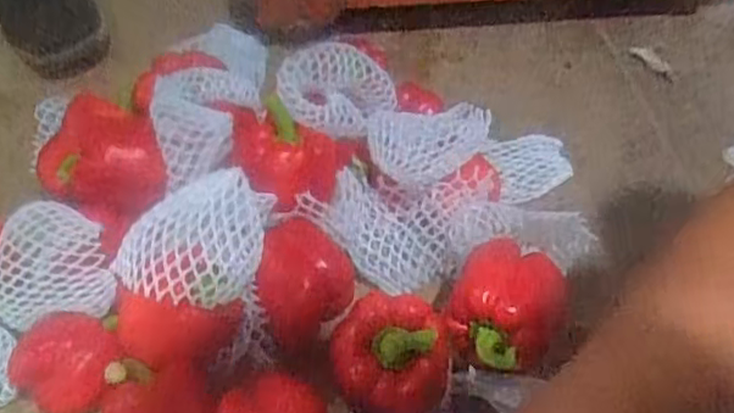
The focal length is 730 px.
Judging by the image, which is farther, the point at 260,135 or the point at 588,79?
the point at 588,79

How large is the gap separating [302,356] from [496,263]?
18.1 centimetres

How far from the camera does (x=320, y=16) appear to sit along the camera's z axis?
84.4 cm

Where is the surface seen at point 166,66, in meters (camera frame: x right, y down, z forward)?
(-0.202, -0.141, 0.725)

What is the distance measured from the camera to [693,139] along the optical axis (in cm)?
82.7

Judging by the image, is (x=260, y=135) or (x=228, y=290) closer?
(x=228, y=290)

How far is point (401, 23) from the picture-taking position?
0.878m

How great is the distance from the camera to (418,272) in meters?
0.667

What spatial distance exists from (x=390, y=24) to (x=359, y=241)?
0.339 metres

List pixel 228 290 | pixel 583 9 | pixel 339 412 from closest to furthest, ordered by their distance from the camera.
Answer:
pixel 228 290
pixel 339 412
pixel 583 9

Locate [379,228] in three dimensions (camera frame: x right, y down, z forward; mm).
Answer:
(12, 20, 658)

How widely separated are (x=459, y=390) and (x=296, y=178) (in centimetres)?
22.0

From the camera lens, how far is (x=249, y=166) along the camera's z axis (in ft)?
1.981

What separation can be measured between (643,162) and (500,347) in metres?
0.340

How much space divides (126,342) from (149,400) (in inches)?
2.19

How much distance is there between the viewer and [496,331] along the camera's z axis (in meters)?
0.583

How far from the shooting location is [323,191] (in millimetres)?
608

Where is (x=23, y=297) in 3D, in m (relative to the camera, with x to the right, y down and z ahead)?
(-0.263, 0.070, 0.552)

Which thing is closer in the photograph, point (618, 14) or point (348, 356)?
point (348, 356)

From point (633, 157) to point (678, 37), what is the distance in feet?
0.760

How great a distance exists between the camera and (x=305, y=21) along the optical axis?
864 mm

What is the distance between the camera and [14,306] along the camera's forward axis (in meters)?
0.556

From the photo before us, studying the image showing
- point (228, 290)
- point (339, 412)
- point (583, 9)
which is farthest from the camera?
point (583, 9)
